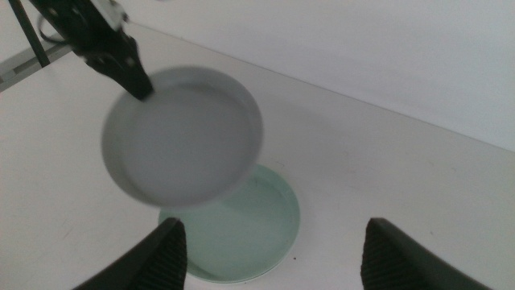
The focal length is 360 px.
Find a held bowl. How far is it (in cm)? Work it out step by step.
Pixel: (185, 137)
Edge pixels: (102, 154), (261, 120)
Span in pixels = sqrt((261 - 102)^2 + (154 - 120)^2) = 163 px
Real span ≈ 18.8 cm
Distance = focal length * real span / span in pixels = 360 * 18.8 / 163 = 41.5 cm
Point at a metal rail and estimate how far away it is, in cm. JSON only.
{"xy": [32, 60], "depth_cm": 81.1}
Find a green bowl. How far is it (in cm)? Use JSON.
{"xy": [257, 234], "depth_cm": 47.5}
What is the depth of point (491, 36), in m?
0.49
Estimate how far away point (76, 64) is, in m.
0.77
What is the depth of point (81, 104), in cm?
67.4
